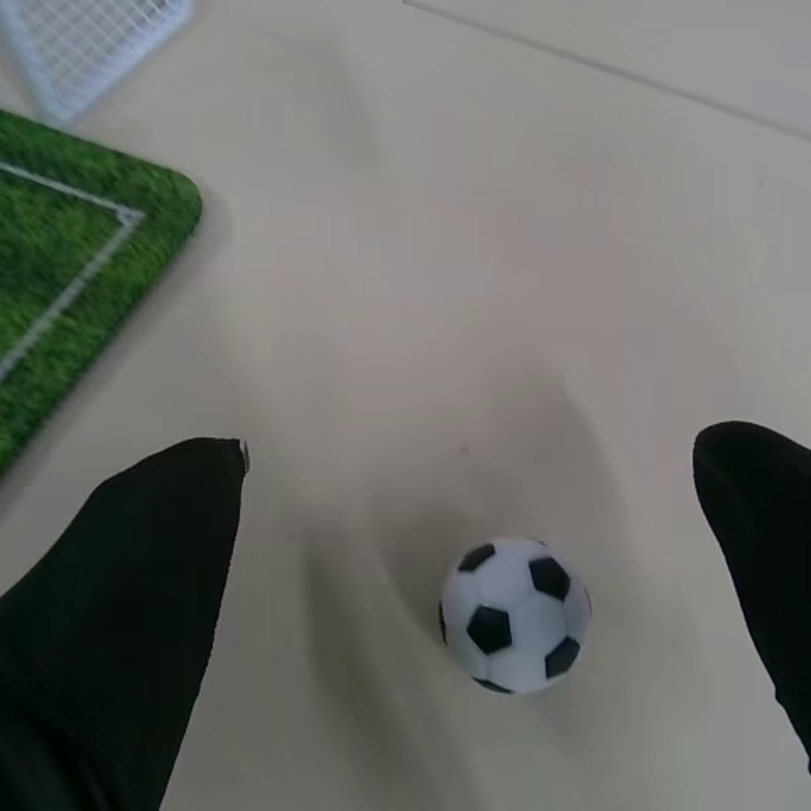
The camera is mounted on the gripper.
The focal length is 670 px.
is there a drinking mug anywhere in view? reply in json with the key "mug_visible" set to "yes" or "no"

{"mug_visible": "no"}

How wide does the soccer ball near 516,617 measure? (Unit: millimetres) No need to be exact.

24 millimeters

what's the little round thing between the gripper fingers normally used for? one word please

playing

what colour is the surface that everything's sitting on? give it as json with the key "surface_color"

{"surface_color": "off-white"}

